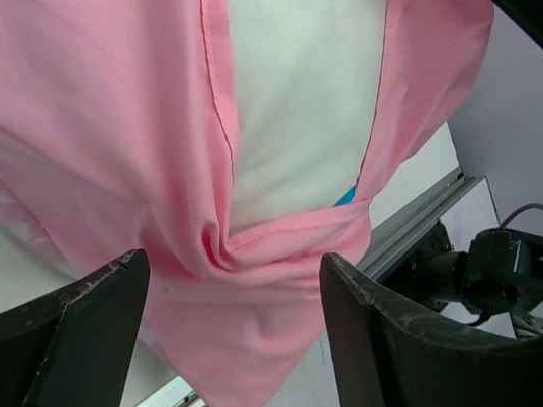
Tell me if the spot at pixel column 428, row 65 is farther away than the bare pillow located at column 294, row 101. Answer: yep
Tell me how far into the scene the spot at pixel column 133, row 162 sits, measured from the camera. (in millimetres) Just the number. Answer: 155
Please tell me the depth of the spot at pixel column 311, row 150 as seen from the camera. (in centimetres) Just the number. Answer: 20.7
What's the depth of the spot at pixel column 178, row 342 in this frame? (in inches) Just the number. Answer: 9.0
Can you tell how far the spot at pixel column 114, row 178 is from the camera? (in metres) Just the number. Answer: 0.160
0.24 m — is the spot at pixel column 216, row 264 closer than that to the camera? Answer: yep
